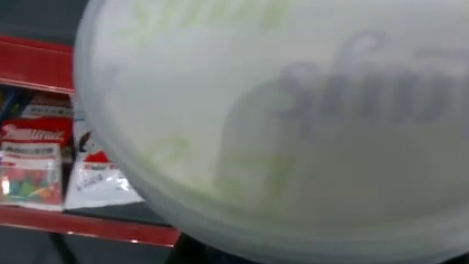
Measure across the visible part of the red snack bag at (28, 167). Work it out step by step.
Physical span ≈ 15.8 cm
Edge pixels: (24, 206), (33, 119)
Span in the image = sqrt((33 - 24)^2 + (206 - 119)^2) = 87 px
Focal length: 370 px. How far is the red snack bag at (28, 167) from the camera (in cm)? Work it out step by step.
Depth = focal length * physical span / span in the image = 370 * 15.8 / 87 = 67.2 cm
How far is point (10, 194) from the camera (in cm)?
63.3
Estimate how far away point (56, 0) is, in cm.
30.6
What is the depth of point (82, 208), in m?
0.643
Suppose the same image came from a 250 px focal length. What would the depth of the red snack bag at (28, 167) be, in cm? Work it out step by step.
Depth = focal length * physical span / span in the image = 250 * 15.8 / 87 = 45.4 cm
